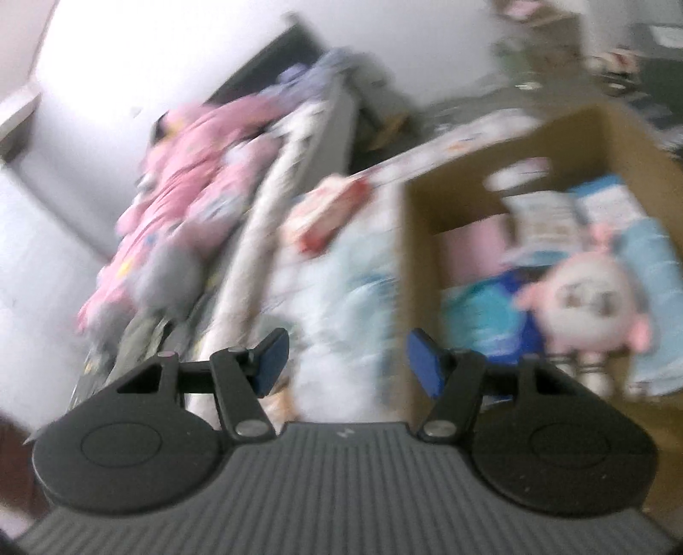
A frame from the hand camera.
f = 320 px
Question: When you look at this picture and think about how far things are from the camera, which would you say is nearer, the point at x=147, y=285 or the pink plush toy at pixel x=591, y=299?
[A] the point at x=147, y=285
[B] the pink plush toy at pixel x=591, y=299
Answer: B

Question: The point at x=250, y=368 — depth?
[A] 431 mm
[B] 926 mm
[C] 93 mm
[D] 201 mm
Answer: C

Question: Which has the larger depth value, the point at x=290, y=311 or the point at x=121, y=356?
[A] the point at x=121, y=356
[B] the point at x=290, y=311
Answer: A

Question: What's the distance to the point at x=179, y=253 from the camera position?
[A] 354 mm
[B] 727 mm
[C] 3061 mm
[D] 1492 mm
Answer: B

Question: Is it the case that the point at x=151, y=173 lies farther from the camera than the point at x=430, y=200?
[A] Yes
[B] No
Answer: A

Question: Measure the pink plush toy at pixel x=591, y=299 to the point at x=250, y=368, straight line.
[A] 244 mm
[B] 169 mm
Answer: A

